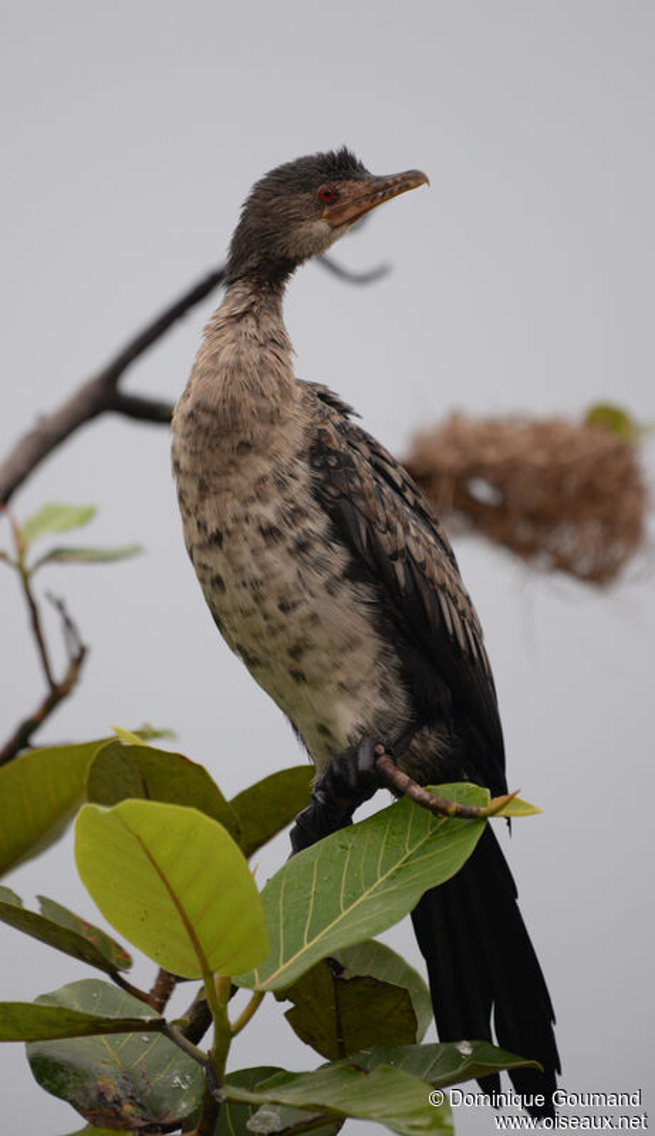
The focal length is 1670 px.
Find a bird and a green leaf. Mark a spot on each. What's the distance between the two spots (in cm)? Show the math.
Bird: pixel (350, 595), depth ≈ 80.0 cm
Green leaf: pixel (360, 882), depth ≈ 62.5 cm
Offset across the image ≈ 10.5 cm
Depth offset = 80.0 - 62.5 = 17.5 cm
Distance = √(offset across the image² + depth offset²) = √(10.5² + 17.5²) = 20.4 cm
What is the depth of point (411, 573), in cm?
82.0
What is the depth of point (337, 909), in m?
0.621
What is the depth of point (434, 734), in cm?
83.6
